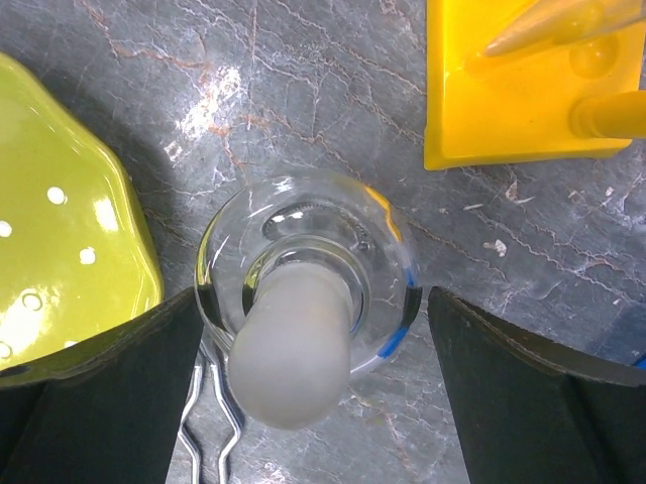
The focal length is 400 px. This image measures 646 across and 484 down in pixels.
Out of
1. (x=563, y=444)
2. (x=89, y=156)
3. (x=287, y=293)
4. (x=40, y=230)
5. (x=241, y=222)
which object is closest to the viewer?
(x=563, y=444)

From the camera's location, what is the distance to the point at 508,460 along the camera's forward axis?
0.087 meters

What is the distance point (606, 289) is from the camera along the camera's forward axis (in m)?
0.182

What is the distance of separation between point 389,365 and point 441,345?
0.067 meters

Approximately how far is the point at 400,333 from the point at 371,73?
0.103 meters

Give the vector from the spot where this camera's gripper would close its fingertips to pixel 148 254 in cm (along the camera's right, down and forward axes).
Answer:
(-6.9, -1.6, 1.4)

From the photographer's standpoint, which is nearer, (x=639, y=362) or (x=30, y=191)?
(x=30, y=191)

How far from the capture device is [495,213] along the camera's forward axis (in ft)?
0.569

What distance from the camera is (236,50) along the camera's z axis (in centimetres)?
15.8

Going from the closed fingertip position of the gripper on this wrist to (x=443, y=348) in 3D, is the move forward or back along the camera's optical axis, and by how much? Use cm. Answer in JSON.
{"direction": "back", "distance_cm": 1.8}

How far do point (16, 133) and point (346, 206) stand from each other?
13.9cm

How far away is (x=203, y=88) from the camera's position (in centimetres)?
16.2

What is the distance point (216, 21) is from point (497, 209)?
141 millimetres

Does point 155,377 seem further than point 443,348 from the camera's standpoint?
No

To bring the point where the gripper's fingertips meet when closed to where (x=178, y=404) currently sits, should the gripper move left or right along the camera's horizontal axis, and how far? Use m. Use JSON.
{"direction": "left", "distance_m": 0.042}

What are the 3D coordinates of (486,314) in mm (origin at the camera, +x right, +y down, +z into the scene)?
(46, 20, 110)

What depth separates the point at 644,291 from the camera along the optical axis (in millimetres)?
181

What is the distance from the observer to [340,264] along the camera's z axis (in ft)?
0.389

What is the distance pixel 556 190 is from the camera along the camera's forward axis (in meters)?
0.170

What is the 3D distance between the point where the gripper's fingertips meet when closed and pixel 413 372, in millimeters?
79

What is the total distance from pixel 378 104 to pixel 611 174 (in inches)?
4.14

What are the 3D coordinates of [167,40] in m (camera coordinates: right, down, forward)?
(-0.062, -0.082, 0.158)

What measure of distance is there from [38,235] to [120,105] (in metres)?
0.068

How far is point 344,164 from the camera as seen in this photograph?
0.169 m

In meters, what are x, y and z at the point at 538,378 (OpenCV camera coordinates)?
(0.041, 0.026, 0.074)

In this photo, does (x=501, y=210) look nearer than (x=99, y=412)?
No

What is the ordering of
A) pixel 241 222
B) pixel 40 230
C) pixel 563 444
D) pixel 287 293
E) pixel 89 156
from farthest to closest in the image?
1. pixel 40 230
2. pixel 89 156
3. pixel 241 222
4. pixel 287 293
5. pixel 563 444
